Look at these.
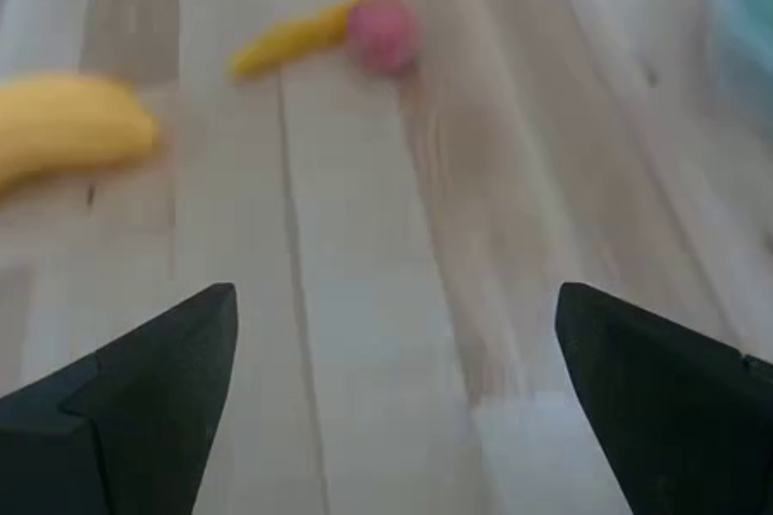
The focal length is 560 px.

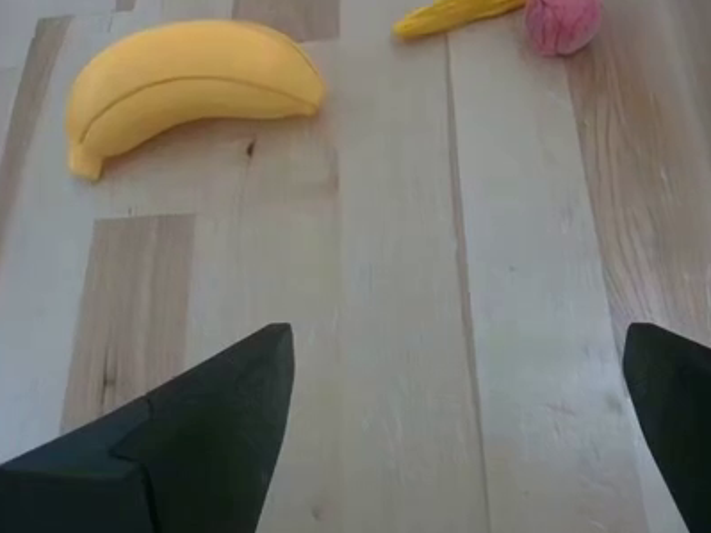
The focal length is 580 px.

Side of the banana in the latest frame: left.
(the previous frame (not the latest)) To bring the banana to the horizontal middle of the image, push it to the right.
